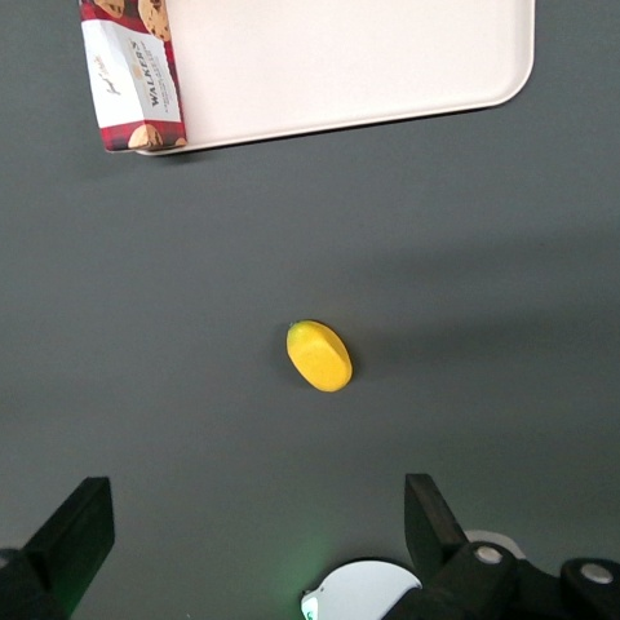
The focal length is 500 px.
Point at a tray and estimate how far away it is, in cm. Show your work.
Location: (269, 70)
Edge pixels: (178, 75), (528, 75)
Apparent size = 528 - 178 = 350 px
Physical size: about 30.1 cm
Distance = focal length * physical size / apparent size = 500 * 30.1 / 350 = 43.0 cm
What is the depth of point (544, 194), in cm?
45.7
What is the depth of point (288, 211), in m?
0.480
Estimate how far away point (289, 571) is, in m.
0.648
